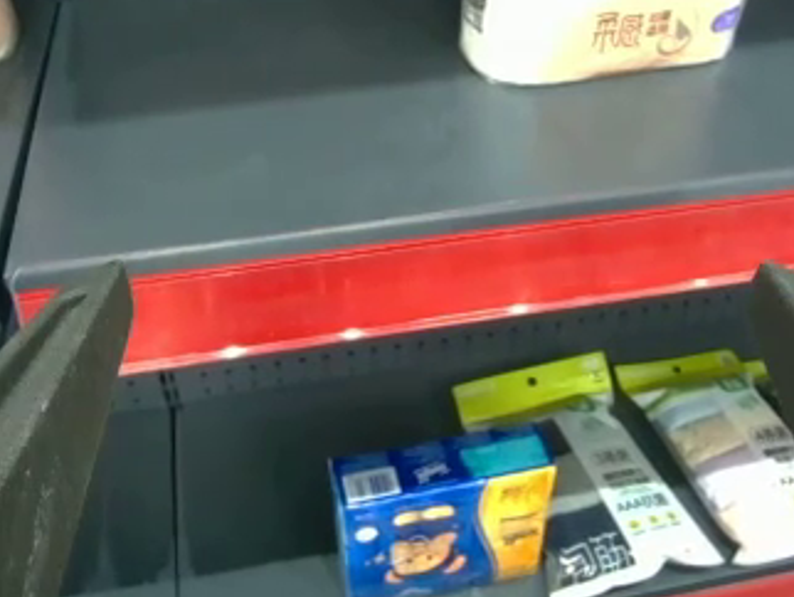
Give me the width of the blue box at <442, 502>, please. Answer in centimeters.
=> 16.1
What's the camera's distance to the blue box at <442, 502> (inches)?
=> 22.9
